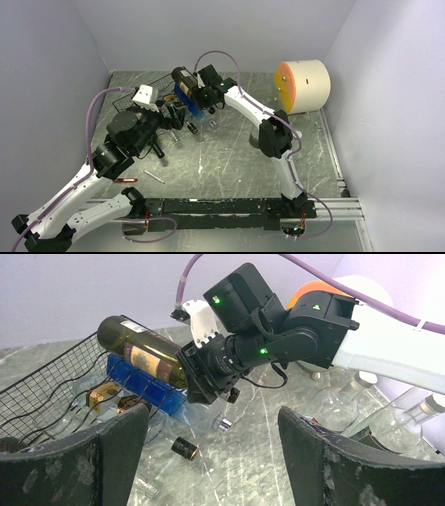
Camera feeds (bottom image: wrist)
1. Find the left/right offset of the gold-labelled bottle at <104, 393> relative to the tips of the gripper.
223 mm to the left
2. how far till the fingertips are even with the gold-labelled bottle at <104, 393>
about 177 mm
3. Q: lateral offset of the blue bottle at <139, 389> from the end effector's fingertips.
175 mm to the left
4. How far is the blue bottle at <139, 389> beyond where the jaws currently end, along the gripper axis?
about 214 mm
